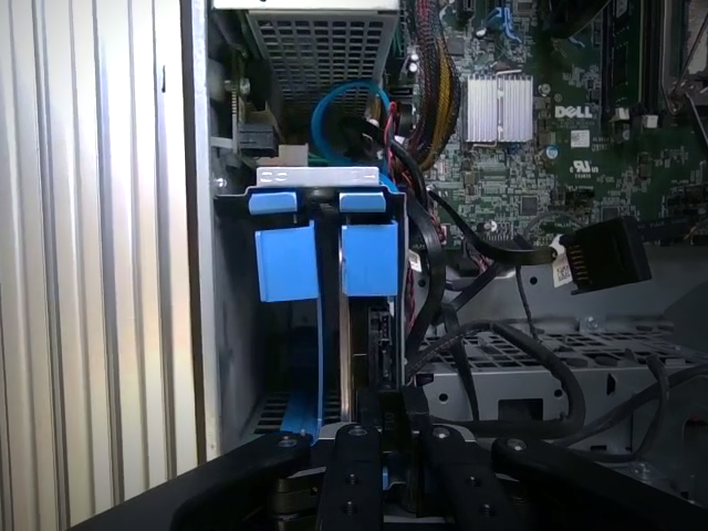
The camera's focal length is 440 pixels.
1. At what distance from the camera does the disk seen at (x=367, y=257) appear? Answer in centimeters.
16.1 cm.
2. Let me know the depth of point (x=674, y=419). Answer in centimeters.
19.8 cm.
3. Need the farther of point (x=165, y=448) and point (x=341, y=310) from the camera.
Point (x=165, y=448).
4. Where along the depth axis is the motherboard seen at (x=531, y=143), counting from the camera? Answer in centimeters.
29.5 cm.
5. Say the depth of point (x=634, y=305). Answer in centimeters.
32.0 cm.
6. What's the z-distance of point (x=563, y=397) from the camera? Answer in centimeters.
22.7 cm.
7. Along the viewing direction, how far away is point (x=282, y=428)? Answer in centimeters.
20.6 cm.
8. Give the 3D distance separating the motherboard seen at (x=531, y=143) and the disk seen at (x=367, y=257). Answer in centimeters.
19.5 cm.
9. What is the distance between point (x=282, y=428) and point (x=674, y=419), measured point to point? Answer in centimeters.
18.1 cm.
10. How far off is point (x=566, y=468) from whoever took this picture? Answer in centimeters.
9.4 cm.
